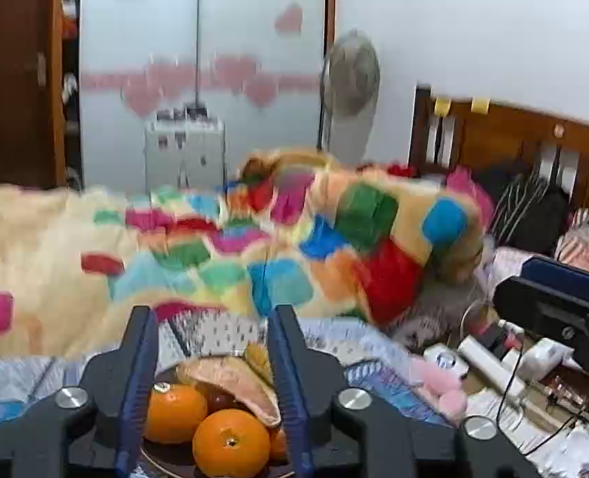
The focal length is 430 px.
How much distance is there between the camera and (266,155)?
1.28 metres

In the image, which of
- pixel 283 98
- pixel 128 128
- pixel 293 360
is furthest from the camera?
pixel 283 98

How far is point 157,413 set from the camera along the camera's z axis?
0.32 meters

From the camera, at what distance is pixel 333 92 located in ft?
6.09

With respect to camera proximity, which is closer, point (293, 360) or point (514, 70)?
point (293, 360)

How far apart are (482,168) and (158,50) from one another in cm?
160.7

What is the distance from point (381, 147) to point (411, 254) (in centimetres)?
142.3

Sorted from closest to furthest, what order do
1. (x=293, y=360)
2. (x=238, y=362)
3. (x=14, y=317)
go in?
(x=293, y=360) < (x=238, y=362) < (x=14, y=317)

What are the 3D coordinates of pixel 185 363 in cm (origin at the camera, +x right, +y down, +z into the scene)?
(-11.0, 13.2, 42.1)

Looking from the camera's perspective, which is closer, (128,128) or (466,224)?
(466,224)

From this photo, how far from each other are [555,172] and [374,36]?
1195 mm

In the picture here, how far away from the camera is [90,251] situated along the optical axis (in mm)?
739

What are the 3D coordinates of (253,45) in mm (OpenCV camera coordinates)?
(-194, -1035, 2115)

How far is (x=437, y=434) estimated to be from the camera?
0.237ft

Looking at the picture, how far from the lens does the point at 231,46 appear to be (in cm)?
206.5

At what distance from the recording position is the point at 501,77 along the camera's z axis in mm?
1397

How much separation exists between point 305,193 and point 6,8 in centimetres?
228.0

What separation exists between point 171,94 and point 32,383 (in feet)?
6.05

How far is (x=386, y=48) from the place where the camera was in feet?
6.34

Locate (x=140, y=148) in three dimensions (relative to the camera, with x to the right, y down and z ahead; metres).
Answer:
(-0.778, -0.461, 2.034)

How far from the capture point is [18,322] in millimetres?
533

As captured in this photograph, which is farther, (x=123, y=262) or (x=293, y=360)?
(x=123, y=262)

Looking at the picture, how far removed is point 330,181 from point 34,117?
2.12m
